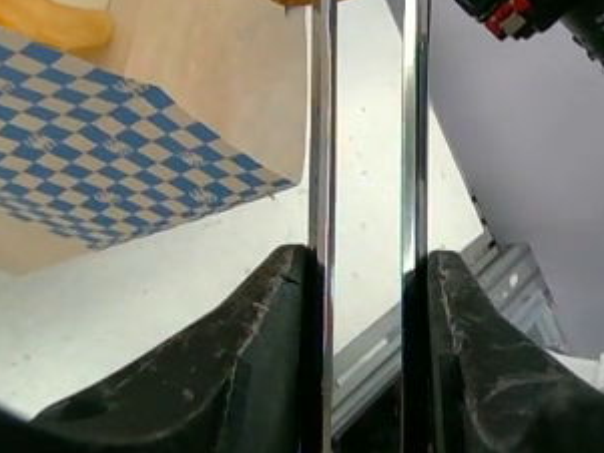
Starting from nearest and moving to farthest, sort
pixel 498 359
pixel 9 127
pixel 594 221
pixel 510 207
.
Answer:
pixel 498 359, pixel 9 127, pixel 594 221, pixel 510 207

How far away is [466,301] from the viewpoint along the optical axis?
0.111 metres

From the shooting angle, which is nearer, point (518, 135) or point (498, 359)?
point (498, 359)

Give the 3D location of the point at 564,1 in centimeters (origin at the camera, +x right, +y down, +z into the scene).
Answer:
(10.5, -9.1, 30.1)

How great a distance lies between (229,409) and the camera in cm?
8.2

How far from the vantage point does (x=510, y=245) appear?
94.0 cm

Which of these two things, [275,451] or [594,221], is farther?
[594,221]

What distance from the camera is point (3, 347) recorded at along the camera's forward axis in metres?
0.530

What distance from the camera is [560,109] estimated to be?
828mm

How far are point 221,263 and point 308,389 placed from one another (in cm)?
52.5

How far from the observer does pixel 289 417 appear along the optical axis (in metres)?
0.120

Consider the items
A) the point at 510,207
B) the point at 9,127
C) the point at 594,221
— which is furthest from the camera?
the point at 510,207

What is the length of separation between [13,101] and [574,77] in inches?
25.18

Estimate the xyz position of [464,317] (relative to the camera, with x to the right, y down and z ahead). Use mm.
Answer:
(22, 12, 105)

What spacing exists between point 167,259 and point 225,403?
0.545 m

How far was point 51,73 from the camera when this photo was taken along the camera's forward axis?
29.3 centimetres

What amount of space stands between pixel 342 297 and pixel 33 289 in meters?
0.280

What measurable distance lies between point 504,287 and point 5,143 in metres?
0.663

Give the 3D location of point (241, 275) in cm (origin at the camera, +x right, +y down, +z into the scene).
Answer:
(-4.7, 4.0, 66.3)

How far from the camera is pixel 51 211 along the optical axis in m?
0.418

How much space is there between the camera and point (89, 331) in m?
0.569

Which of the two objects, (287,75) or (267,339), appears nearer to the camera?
(267,339)

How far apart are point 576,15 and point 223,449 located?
0.286 meters
